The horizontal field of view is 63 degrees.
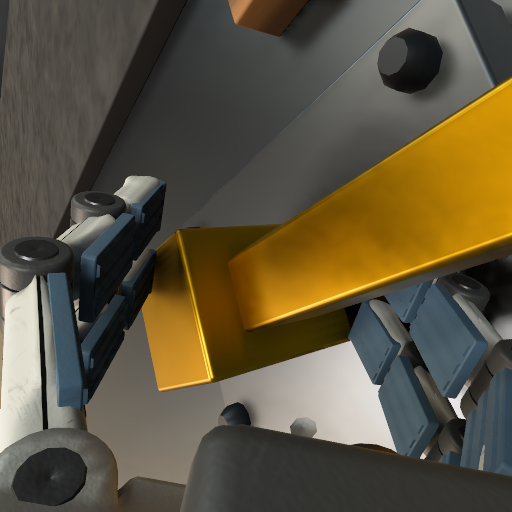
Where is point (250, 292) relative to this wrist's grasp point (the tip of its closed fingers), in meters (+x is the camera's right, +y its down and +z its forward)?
(-0.006, 0.003, -0.008)

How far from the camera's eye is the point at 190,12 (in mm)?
349

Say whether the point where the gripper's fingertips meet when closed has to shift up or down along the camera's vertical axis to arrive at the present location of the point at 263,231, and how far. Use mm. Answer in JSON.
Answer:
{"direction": "up", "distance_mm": 19}

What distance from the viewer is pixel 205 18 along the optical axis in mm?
331

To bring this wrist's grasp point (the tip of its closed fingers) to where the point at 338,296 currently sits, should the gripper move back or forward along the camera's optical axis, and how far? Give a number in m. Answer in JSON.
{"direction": "back", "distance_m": 0.040}

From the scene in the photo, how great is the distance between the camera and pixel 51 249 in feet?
0.293

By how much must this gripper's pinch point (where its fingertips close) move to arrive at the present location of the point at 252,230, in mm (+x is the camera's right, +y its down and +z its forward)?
(-6, -19, 14)

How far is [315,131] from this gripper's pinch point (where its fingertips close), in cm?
8.1

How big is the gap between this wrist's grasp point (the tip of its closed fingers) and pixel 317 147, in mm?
76

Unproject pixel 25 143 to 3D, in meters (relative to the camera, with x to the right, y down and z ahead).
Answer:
(-0.513, -0.250, 0.926)

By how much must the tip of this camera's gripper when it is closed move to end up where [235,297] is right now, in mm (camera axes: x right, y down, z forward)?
(-12, 5, -1)

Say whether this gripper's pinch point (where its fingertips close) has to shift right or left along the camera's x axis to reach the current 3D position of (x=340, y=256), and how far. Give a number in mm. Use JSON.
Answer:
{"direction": "right", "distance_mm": 17}

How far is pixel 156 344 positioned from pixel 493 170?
0.135 meters

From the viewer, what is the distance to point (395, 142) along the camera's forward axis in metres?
0.157

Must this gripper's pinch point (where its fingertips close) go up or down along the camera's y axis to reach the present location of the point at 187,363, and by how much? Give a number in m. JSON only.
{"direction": "down", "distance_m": 0.029}

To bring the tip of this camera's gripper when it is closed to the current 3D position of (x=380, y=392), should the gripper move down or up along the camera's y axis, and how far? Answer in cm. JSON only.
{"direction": "down", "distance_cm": 3.7}

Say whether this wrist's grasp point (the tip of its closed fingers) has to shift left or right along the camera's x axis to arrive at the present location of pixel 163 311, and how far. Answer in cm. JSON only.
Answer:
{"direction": "left", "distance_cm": 4.0}

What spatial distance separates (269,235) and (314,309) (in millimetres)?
28

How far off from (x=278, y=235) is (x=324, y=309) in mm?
27

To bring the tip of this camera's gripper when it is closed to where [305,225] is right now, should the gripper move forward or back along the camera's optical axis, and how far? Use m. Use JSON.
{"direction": "back", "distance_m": 0.032}
